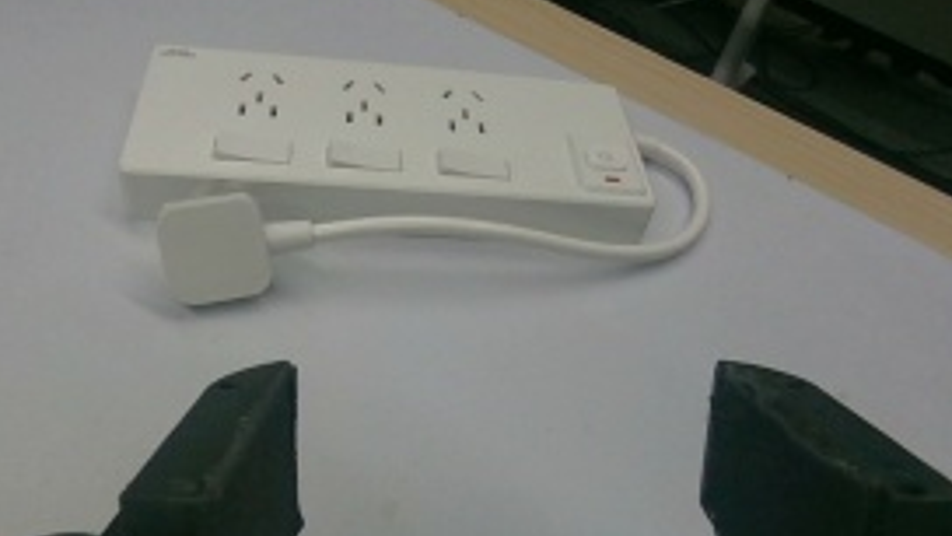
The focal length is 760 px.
Prompt: If each object's y is its pixel distance from the top edge of the image, which is nearer zero, the white power strip or the white plug?
a. the white power strip
b. the white plug
Response: a. the white power strip

Prompt: Approaching the white plug to sweep it apart from the white power strip: come at it from the left or right, in camera terms?
a. left
b. right
Response: b. right

Prompt: Which side of the white plug, right or left, should a spoon go if it must sit between the white plug and the white power strip in the picture?
a. right
b. left
Response: a. right

